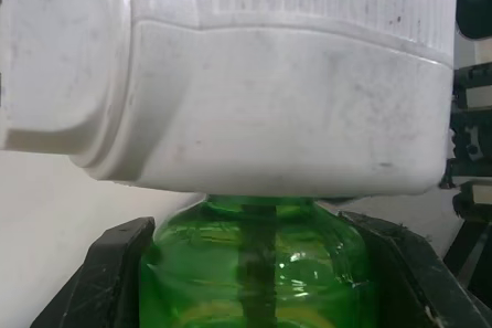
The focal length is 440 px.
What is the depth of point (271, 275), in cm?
6.8
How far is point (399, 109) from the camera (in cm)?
6.1
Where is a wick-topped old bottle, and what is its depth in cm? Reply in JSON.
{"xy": [259, 295], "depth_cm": 6.8}
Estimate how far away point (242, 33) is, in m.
0.055
